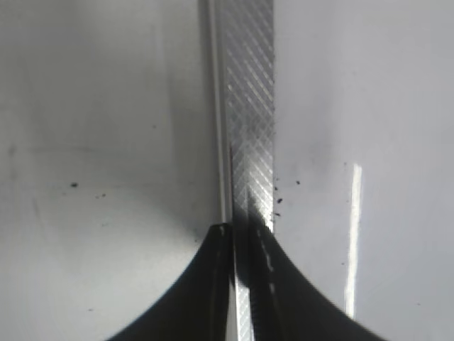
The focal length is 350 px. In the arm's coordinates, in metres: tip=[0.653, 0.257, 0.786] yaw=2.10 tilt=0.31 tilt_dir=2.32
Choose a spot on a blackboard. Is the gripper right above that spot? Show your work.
Blackboard: pixel (355, 142)
Spot straight below the gripper: (226, 245)
Gap right in the picture ≈ 0.049 m
Gap up in the picture ≈ 0.038 m
Picture right, in the arm's axes = (cos(yaw), sin(yaw)) = (cos(2.10), sin(2.10)) = (-0.505, 0.863)
Picture up, in the arm's axes = (-sin(yaw), cos(yaw)) = (-0.863, -0.505)
Move = gap right × picture right + gap up × picture up = 0.049 × (-0.505, 0.863) + 0.038 × (-0.863, -0.505) = (-0.058, 0.023) m
Goal = tip + move = (0.653, 0.257) + (-0.058, 0.023) = (0.595, 0.280) m
Distance to move = √((-0.058)² + 0.023²) = 0.062 m
Lined up (within 0.02 m)? 0.062 ≥ 0.02, so no
